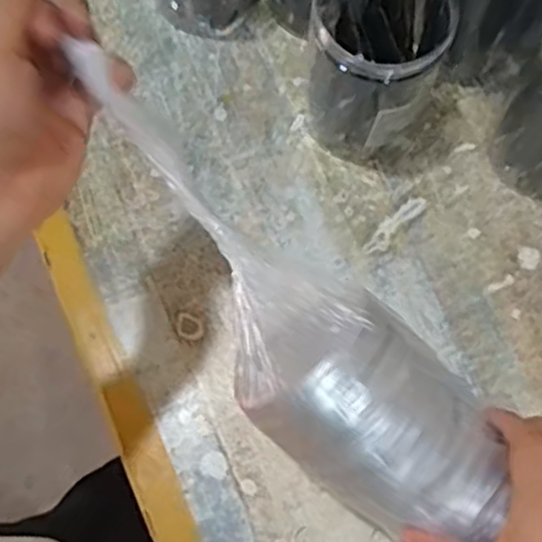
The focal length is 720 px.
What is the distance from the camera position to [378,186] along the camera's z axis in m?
0.597

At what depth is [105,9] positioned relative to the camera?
645 mm

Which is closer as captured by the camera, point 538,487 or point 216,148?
point 538,487

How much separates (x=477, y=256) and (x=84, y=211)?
0.321 metres

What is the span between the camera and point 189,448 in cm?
54.4

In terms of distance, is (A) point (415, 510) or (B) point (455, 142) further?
(B) point (455, 142)

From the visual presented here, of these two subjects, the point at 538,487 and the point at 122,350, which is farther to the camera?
the point at 122,350

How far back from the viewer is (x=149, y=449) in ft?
1.779

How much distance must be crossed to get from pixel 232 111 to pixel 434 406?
0.327 m

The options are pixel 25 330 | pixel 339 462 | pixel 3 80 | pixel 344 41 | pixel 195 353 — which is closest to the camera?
pixel 3 80

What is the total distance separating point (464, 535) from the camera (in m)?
0.399

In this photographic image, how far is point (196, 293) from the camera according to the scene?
577 millimetres

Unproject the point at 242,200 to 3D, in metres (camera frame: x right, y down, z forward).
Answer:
(-0.023, -0.056, 0.597)

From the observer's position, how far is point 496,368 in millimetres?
554

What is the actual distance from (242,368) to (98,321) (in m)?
0.218

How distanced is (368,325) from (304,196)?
228 millimetres

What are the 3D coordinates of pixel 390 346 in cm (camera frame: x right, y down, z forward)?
(6.6, 4.3, 39.4)

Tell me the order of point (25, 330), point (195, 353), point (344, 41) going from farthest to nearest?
point (25, 330)
point (195, 353)
point (344, 41)

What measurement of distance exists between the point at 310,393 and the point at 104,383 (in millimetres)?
236

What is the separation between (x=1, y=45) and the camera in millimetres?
310

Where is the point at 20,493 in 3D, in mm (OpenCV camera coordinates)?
(-414, 371, 1181)

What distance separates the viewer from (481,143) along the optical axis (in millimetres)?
606

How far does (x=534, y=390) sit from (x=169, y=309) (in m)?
0.293
